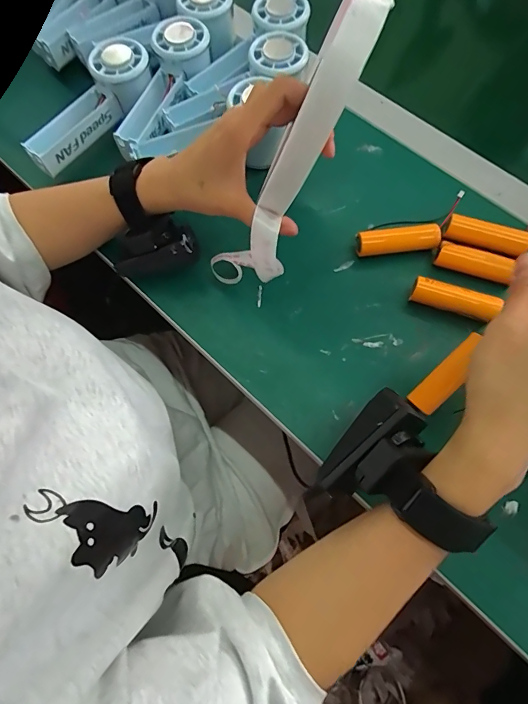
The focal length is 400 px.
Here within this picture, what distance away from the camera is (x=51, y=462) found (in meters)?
0.207

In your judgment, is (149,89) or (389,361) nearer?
(389,361)

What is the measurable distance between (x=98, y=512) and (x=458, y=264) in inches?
13.32

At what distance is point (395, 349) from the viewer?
0.341 metres

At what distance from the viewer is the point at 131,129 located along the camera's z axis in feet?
1.224

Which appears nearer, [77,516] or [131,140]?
[77,516]

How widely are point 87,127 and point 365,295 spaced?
12.47 inches

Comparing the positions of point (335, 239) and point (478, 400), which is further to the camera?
point (335, 239)

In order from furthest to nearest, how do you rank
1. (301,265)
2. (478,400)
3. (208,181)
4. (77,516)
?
(301,265) > (208,181) > (478,400) > (77,516)

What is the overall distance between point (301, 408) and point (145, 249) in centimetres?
18.2

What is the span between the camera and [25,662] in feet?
0.498

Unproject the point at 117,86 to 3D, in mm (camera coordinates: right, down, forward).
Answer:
(-142, -257, 383)

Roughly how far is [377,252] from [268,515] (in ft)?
1.065

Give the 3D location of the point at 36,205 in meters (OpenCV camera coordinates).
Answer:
(-0.204, -0.131, 0.355)

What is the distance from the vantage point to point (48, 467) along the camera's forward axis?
0.670ft

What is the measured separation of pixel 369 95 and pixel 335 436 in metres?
0.376

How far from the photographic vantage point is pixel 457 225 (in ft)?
1.182

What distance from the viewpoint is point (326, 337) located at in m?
0.346

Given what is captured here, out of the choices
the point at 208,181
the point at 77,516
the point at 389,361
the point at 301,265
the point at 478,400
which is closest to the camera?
the point at 77,516

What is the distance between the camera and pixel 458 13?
2.766 ft

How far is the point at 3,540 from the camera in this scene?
16.8 cm

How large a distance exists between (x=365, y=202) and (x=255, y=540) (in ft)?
1.294

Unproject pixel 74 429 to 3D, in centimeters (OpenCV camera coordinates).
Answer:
(-11.0, 4.5, 23.0)
